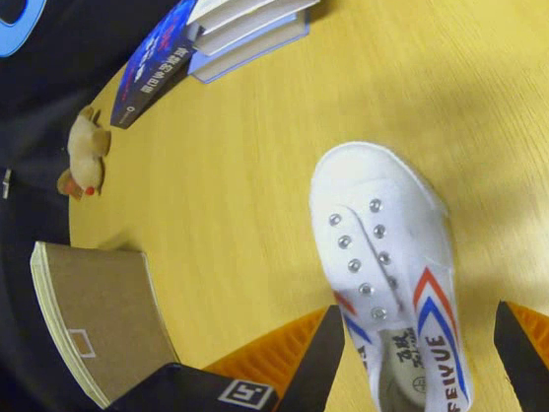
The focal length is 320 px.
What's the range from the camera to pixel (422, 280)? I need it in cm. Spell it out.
seventeen centimetres

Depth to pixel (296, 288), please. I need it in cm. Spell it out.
twenty-seven centimetres

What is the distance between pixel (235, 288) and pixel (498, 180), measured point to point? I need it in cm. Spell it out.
twenty-seven centimetres

